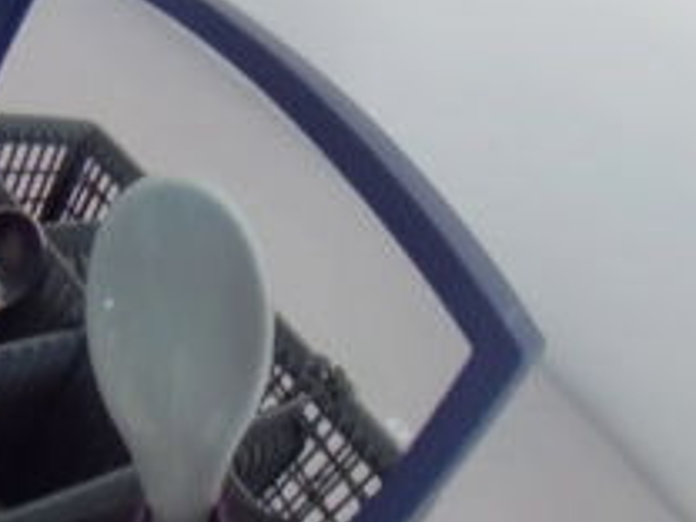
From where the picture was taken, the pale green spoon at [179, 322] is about 9 cm away.
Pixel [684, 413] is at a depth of 66 cm.
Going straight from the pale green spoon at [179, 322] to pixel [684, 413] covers 68 cm.
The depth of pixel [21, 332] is 24 cm.
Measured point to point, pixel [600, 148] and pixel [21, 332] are 58 cm apart.
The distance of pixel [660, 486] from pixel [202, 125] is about 56 cm.
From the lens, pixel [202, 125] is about 71 cm away.
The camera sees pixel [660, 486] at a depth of 67 cm.
